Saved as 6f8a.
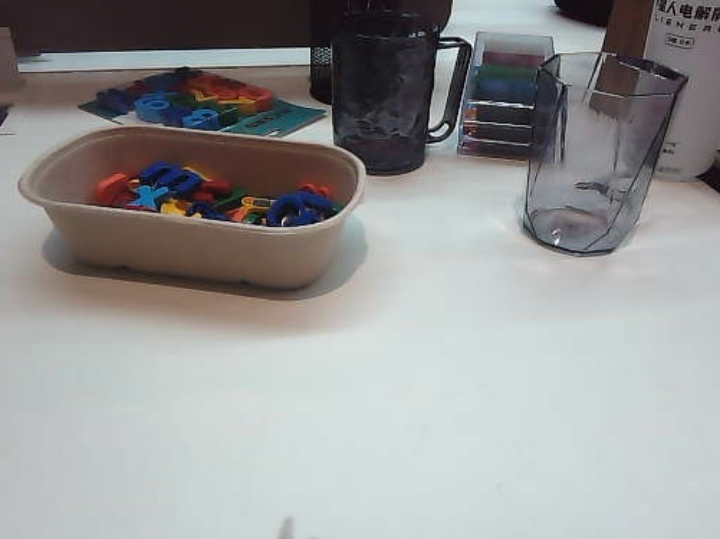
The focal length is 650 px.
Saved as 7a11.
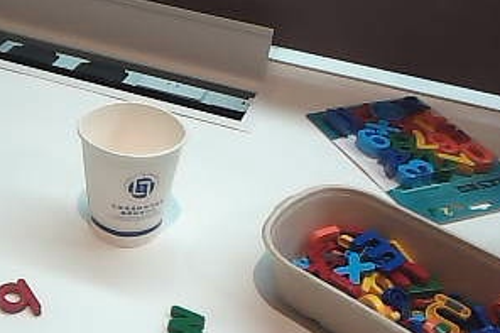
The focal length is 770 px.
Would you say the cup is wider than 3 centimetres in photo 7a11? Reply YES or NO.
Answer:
YES
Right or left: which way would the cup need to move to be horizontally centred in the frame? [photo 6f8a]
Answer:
left
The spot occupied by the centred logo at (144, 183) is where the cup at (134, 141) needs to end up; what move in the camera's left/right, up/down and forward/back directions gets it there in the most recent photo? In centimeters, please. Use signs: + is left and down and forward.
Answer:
[-0.8, +3.1, -4.4]
